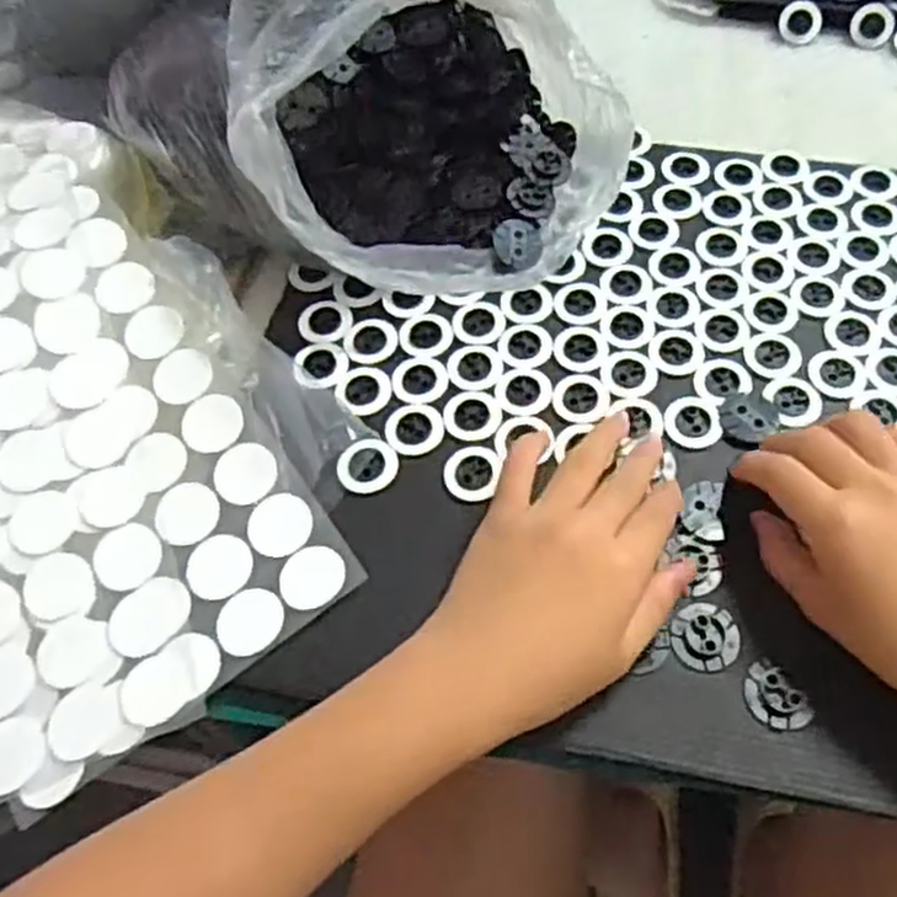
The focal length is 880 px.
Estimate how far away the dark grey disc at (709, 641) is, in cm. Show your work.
Edges: (669, 637), (741, 637)
Real size ≈ 3.0 cm
Size in pixels = 741 - 669 = 72 px
Depth = focal length · real size / size in pixels = 880 · 3.0 / 72 = 36.7 cm
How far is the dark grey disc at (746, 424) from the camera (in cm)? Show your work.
Edges: (719, 421), (781, 421)
Real size ≈ 3.0 cm
Size in pixels = 781 - 719 = 62 px
Depth = focal length · real size / size in pixels = 880 · 3.0 / 62 = 42.6 cm
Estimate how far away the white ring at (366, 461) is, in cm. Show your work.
Edges: (336, 466), (400, 466)
Real size ≈ 3.0 cm
Size in pixels = 400 - 336 = 64 px
Depth = focal length · real size / size in pixels = 880 · 3.0 / 64 = 41.2 cm
